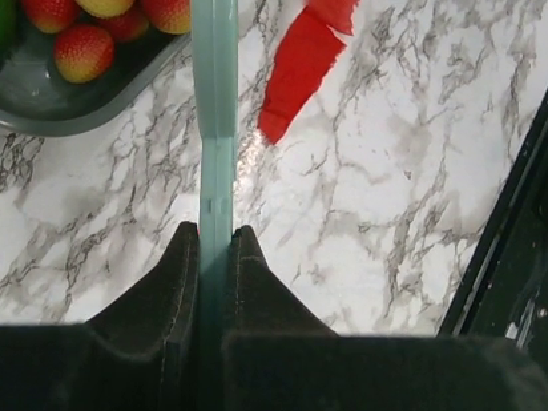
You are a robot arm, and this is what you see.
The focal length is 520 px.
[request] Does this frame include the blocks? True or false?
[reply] False
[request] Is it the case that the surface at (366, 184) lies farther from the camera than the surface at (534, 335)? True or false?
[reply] False
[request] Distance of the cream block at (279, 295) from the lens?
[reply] Cream block not found
